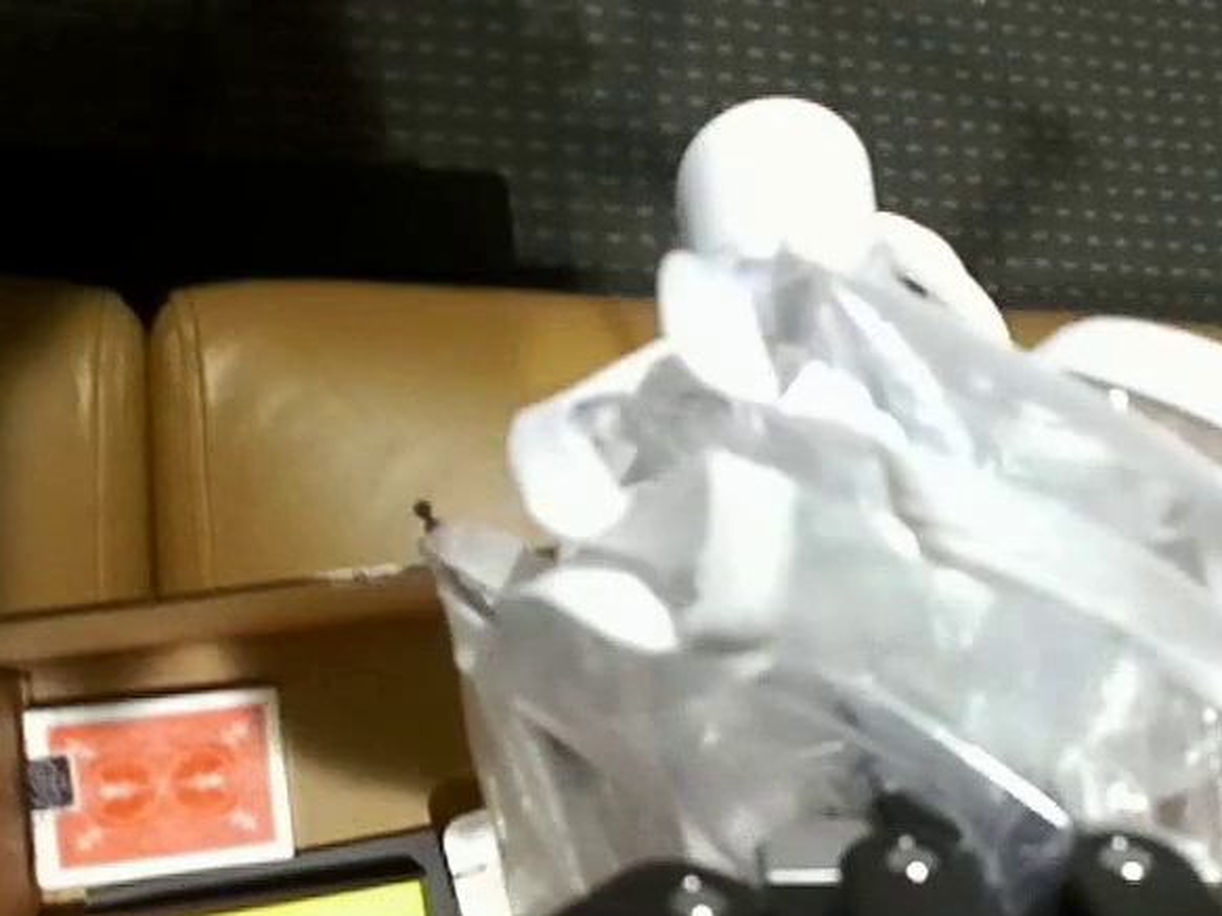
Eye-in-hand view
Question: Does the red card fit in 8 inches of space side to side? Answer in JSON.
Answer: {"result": true}

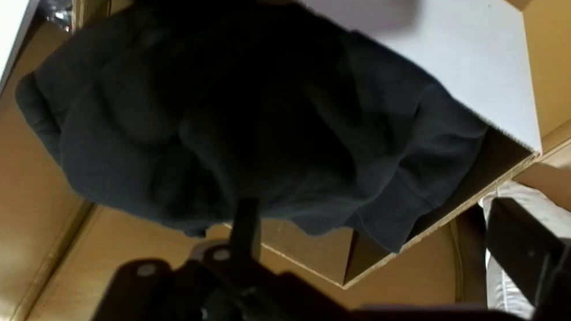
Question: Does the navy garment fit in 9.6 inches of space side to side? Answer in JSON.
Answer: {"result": true}

